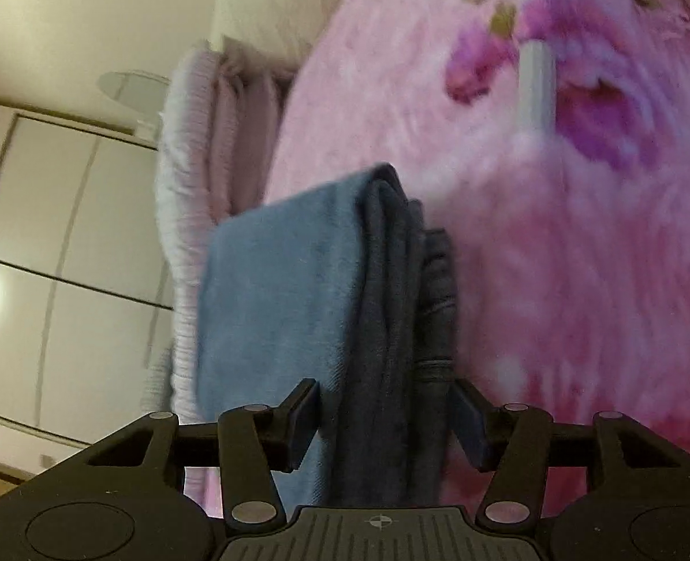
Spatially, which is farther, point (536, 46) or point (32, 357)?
point (32, 357)

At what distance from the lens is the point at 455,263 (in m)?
0.19

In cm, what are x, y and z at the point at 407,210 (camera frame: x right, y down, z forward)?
(2.2, -2.5, 15.1)

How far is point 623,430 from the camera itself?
7.0cm

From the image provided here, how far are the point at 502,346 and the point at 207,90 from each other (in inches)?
37.79

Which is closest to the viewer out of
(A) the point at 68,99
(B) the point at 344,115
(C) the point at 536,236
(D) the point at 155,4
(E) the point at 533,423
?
(E) the point at 533,423

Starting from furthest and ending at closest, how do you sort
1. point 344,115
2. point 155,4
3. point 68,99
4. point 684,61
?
1. point 68,99
2. point 155,4
3. point 344,115
4. point 684,61

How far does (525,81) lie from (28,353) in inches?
100.59

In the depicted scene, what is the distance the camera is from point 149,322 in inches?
84.35

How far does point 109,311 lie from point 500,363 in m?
2.33

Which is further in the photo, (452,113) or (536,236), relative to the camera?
(452,113)

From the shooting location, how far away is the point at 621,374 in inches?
6.40

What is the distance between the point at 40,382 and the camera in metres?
1.90

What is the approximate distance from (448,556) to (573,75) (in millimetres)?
205

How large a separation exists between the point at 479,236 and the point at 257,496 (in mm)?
153

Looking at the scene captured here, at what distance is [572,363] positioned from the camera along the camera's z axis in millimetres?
156

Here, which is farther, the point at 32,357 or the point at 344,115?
the point at 32,357

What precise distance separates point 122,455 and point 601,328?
0.18 m

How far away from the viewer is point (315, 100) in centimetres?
66.9

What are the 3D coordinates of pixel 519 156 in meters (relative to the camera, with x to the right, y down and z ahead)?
(0.074, -0.054, 0.170)

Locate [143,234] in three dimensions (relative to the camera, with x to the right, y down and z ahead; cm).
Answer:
(-109.5, -24.6, 215.5)

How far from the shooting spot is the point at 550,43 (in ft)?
0.55

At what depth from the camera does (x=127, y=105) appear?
5.776 ft
